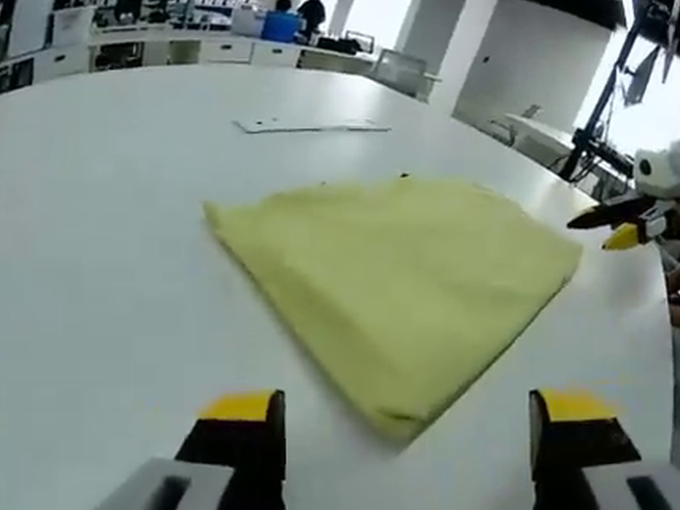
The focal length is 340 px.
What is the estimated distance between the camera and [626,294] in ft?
1.00

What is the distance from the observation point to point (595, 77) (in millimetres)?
3044

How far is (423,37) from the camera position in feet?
11.87

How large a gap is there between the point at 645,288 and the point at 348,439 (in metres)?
0.49

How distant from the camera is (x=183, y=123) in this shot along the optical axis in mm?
401

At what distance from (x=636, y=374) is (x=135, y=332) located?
14.86 inches

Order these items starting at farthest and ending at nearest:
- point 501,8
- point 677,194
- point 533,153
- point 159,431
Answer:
point 501,8, point 533,153, point 677,194, point 159,431

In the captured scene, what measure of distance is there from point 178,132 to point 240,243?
0.820 feet

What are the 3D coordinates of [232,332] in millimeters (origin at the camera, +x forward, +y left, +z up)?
(174, 60, -42)

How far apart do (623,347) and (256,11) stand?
2.98 metres

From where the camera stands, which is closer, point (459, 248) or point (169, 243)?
point (169, 243)

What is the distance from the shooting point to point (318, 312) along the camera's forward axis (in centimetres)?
19.5

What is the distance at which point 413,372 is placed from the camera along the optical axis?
0.17 metres

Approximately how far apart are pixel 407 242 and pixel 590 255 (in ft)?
0.99

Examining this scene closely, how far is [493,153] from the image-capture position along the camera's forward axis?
690mm

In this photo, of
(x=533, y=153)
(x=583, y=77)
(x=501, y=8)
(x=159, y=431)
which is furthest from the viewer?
(x=501, y=8)

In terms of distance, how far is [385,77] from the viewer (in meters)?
2.71

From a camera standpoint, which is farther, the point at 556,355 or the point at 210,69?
the point at 210,69

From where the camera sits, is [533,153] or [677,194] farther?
[533,153]

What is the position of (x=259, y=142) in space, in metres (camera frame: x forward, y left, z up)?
(0.395, 0.104, 0.138)

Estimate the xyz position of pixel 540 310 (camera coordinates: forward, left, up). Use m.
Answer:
(0.247, -0.170, -0.049)

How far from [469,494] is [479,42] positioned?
4.95m

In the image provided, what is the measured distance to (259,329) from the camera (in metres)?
0.18
